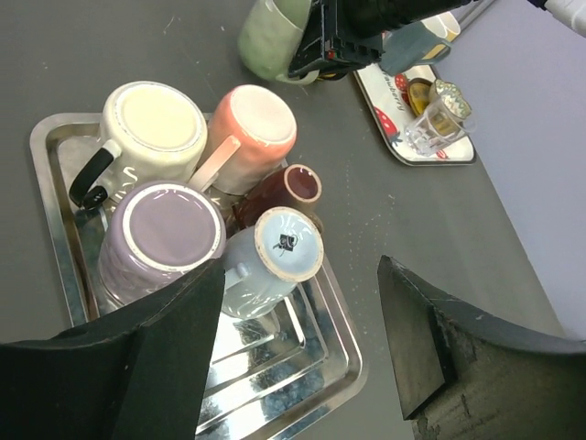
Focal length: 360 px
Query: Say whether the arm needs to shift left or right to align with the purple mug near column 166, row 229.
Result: left
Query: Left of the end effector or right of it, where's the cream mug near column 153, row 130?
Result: left
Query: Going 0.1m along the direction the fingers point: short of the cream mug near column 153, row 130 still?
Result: yes
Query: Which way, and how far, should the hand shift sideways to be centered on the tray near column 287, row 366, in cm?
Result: 1.1cm left
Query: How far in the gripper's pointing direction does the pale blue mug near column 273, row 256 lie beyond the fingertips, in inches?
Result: 3.2in
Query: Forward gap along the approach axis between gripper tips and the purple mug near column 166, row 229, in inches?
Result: 3.1in
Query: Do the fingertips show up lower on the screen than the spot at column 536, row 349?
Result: no
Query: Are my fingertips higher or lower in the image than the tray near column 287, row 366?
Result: higher
